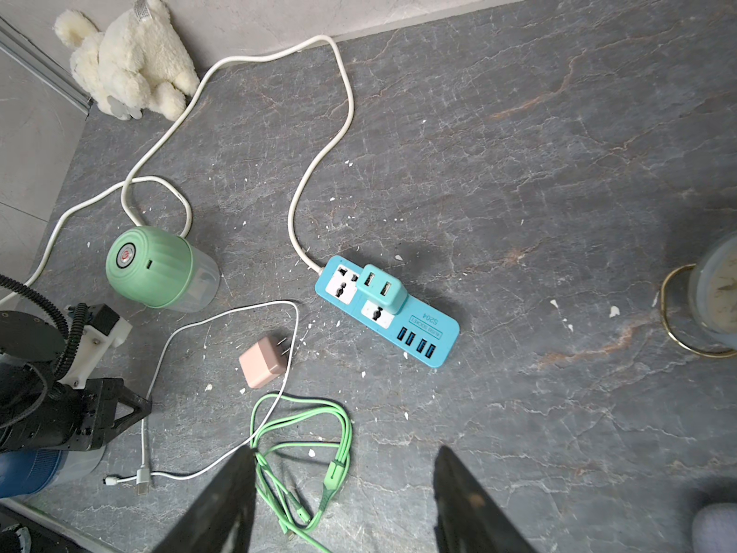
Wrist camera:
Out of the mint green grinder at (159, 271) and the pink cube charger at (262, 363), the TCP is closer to the pink cube charger.
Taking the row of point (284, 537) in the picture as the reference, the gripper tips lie above it.
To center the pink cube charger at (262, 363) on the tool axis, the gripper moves 99 mm left and 151 mm down.
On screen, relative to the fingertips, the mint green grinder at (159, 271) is higher.
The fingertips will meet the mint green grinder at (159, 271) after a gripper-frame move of 211 mm left, 59 mm down and 253 mm forward.
